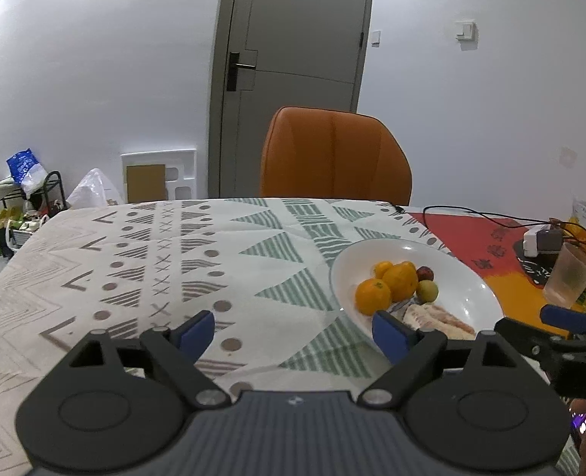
Between the surface at (70,130) and the surface at (391,282), the one that comes first in depth is the surface at (391,282).
The front-to-back separation from the surface at (461,126) back to the surface at (277,58) is 48.7 cm.
When the surface at (361,43) and the surface at (471,240) are compared by distance to the camera, the closer is the surface at (471,240).
From where the picture was taken, the surface at (343,385) is about 21.0 cm away.
The estimated distance from the surface at (70,130) to the surface at (461,126) is 202.2 cm.
The surface at (343,385) and the surface at (361,43) are 184.9 cm apart.
The real-world distance between the surface at (471,240) and the surface at (391,282) is approximately 33.4 cm.
